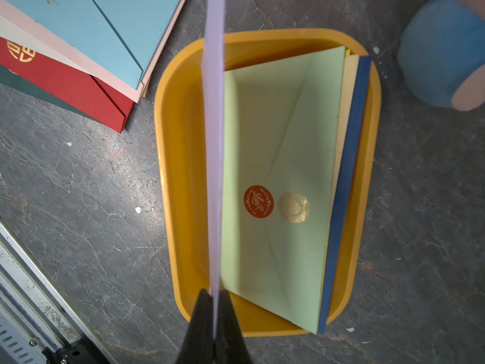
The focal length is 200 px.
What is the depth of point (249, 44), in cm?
13.8
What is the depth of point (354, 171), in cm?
16.4
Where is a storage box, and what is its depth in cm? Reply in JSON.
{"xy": [166, 157], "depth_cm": 16.0}
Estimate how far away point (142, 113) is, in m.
0.212
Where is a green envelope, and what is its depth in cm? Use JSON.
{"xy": [276, 157], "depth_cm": 16.9}
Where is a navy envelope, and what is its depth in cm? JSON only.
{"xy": [349, 157], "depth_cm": 15.0}
